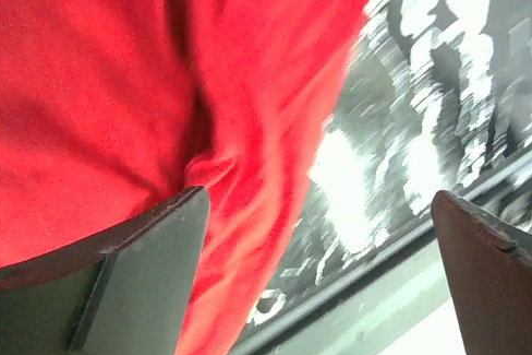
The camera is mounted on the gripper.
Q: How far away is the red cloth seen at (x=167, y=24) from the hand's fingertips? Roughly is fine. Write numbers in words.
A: ten centimetres
